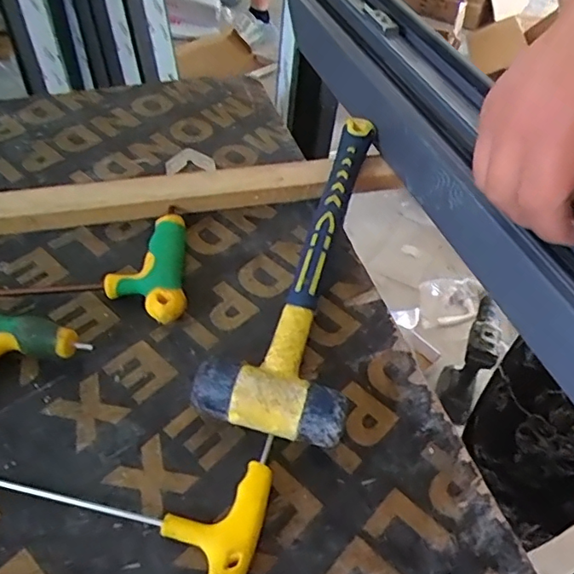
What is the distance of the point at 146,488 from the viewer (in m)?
0.257

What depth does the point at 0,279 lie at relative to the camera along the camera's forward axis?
0.333 meters

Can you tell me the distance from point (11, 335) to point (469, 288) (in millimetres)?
1325

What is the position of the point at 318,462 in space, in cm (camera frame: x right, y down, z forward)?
(1.6, 8.9, 27.1)

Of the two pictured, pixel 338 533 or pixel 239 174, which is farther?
pixel 239 174

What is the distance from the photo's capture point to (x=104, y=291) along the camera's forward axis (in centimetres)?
32.3

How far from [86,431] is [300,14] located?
0.429m

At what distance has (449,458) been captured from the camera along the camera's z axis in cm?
27.8

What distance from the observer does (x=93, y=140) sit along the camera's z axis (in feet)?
1.427

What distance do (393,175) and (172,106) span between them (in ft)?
0.698

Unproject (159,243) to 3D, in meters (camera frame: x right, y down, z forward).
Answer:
(-0.083, -0.028, 0.346)

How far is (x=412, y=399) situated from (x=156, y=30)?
971mm

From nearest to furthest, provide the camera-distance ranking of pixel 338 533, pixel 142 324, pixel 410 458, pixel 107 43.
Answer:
pixel 338 533 → pixel 410 458 → pixel 142 324 → pixel 107 43

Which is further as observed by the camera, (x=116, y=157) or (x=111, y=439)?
(x=116, y=157)

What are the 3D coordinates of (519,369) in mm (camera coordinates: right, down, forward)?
(261, 92, 597)

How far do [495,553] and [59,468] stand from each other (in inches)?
8.35

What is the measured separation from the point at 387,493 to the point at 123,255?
222 mm

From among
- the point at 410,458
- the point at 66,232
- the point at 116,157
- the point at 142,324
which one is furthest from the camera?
the point at 116,157

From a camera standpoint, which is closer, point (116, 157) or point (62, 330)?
point (62, 330)

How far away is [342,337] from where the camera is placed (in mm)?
324

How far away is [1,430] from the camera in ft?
0.889

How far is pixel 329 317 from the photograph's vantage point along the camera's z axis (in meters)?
0.333

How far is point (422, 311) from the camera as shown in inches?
54.13
